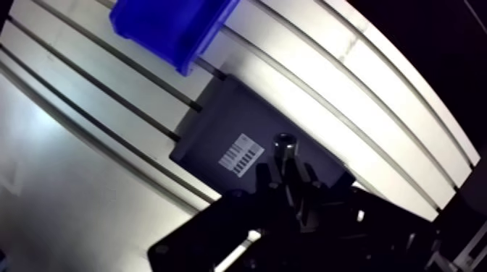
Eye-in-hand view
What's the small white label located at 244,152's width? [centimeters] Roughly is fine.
I'd say 5 centimetres.
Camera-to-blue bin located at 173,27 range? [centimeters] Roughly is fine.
31 centimetres from the camera.
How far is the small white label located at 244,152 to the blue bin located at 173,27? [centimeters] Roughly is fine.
My estimate is 18 centimetres.
